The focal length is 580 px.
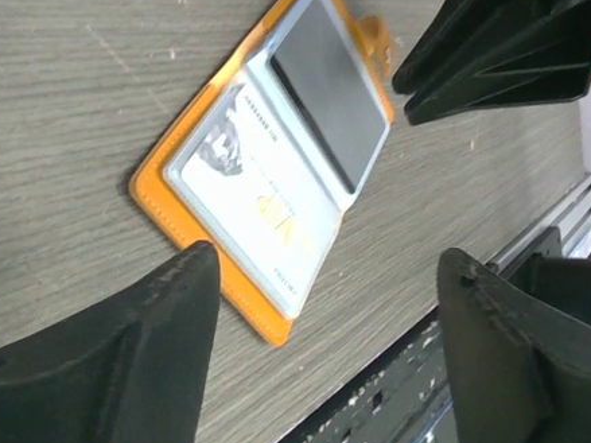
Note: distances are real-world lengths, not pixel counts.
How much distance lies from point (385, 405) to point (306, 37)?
0.213 m

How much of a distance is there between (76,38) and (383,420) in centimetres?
26.0

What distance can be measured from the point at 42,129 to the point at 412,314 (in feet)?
0.833

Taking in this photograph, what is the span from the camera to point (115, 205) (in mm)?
205

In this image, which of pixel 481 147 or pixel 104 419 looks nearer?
pixel 104 419

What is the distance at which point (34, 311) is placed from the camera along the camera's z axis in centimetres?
18.4

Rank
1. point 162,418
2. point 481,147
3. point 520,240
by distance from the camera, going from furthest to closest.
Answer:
point 520,240
point 481,147
point 162,418

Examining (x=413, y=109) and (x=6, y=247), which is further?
(x=413, y=109)

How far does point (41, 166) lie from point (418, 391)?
10.83 inches

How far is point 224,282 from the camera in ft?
0.768

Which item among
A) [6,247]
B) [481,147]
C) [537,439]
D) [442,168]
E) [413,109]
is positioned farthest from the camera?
[481,147]

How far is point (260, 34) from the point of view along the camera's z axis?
9.89 inches

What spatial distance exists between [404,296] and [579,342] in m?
0.283

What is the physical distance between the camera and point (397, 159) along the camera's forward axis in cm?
35.2

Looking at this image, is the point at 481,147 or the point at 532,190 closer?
the point at 481,147

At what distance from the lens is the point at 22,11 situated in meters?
0.177

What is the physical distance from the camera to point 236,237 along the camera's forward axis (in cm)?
23.4

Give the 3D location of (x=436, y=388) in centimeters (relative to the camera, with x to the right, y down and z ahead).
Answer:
(9.6, 11.2, 39.3)

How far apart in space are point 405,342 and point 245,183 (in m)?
0.178

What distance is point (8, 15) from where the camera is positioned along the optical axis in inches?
6.88

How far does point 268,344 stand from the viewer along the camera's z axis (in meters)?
0.265

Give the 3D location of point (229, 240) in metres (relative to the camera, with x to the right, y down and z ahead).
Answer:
(-0.025, 0.007, 0.232)

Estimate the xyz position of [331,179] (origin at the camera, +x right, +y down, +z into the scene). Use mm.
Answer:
(18, -20, 281)
